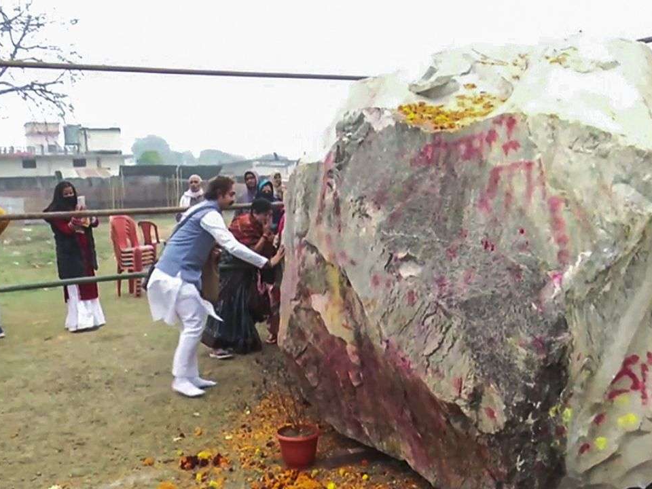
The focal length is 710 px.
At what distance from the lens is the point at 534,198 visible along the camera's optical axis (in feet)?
8.55

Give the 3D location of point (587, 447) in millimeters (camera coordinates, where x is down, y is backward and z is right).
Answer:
(736, -2563, 948)

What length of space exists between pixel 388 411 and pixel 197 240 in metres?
1.77

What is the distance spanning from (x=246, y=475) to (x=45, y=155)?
11135 mm

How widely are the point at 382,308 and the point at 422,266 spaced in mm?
258

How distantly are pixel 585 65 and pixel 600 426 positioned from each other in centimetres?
147

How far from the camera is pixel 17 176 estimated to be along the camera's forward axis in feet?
43.7

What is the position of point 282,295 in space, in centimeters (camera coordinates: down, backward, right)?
(27, -385, -23)

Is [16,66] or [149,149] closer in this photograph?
[16,66]

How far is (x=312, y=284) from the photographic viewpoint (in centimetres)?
349

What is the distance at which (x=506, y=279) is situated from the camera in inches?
102

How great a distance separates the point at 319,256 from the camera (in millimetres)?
3428

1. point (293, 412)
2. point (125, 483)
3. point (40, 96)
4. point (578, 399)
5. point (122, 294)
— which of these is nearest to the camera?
point (578, 399)

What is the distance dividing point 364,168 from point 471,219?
2.04 feet

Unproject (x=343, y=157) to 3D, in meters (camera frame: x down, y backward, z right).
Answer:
(-0.40, -3.29, 0.08)

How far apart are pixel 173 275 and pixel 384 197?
67.2 inches

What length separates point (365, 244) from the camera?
10.2 ft

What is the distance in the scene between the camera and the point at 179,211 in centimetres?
516

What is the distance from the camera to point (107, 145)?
1243cm

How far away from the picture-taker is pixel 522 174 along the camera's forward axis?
2.66 metres

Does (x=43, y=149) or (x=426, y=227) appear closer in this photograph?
(x=426, y=227)

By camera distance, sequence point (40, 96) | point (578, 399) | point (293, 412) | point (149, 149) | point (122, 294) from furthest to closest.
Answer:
point (149, 149) → point (40, 96) → point (122, 294) → point (293, 412) → point (578, 399)

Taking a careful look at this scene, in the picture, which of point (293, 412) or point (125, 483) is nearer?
point (125, 483)
